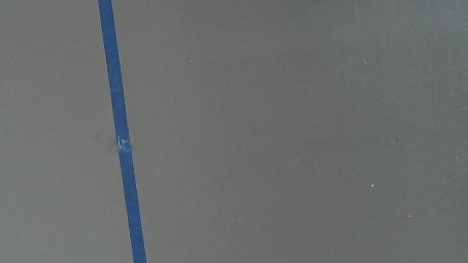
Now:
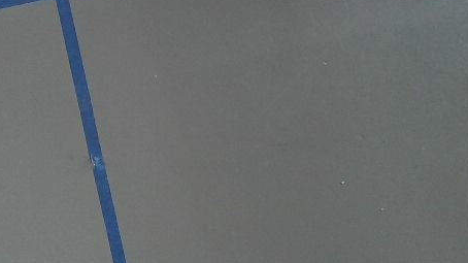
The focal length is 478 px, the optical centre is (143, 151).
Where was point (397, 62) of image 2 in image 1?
[439, 66]
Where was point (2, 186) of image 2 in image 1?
[25, 161]
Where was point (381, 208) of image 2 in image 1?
[409, 215]
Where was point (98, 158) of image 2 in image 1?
[125, 141]
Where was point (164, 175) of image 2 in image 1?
[191, 164]
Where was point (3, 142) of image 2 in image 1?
[29, 117]
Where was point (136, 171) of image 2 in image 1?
[163, 157]
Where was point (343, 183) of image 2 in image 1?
[373, 186]
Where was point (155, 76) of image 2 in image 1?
[190, 61]
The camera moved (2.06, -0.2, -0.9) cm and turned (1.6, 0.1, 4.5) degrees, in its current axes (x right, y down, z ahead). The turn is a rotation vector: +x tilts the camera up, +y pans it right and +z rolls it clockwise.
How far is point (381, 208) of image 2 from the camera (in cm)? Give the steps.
In image 1: (409, 215)
Lens distortion: small
Corrected for the turn = (409, 215) rotated by (-1.6, -0.1, -4.5) degrees = (414, 207)
Shift in x = 414 − 381 = 33 px
Pixels from centre = 414 − 143 = 271 px
Depth = (focal length × move right − pixels from centre × move ahead) ÷ shift = (478 × 2.06 − 271 × (-0.9)) ÷ 33 = (984.68 − (-243.9)) ÷ 33 = 1228.58 ÷ 33 = 37.2 cm
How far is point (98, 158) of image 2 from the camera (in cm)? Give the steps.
In image 1: (125, 141)
Lens distortion: small
Corrected for the turn = (125, 141) rotated by (-1.6, -0.1, -4.5) degrees = (124, 156)
Shift in x = 124 − 98 = 26 px
Pixels from centre = 124 − 143 = -19 px
Depth = (focal length × move right − pixels from centre × move ahead) ÷ shift = (478 × 2.06 − (-19) × (-0.9)) ÷ 26 = (984.68 − 17.1) ÷ 26 = 967.58 ÷ 26 = 37.2 cm
